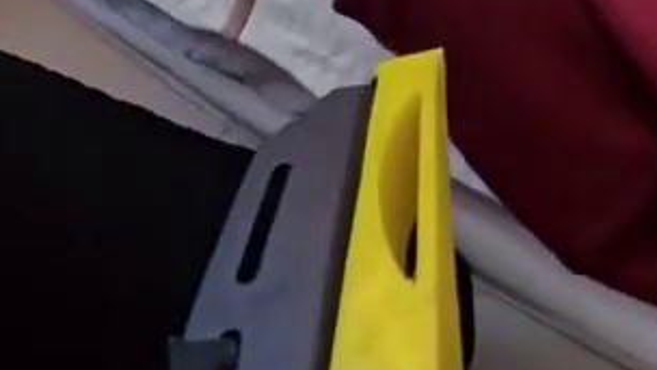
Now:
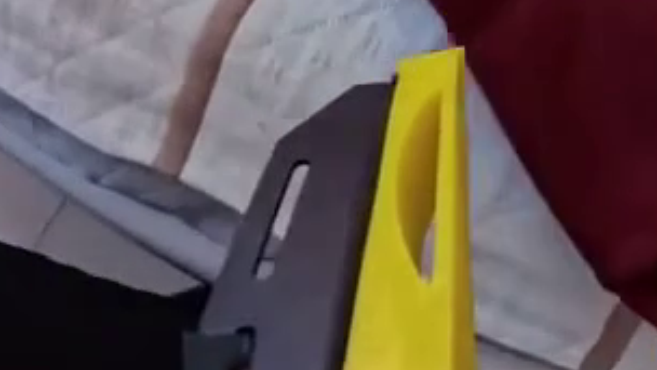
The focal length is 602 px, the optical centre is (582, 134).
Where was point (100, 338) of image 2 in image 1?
[166, 163]
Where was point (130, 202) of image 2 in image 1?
[211, 72]
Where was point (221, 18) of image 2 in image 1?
out of view
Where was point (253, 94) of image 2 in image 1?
out of view
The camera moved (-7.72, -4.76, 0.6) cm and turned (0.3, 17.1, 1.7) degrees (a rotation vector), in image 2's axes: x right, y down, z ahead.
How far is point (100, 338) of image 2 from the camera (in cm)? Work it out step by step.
Same point in image 1: (166, 163)
Lens distortion: too large to triangulate
Depth ~ 15.6 cm
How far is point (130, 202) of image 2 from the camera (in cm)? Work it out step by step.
Same point in image 1: (211, 72)
Lens distortion: too large to triangulate
Depth ~ 19.1 cm
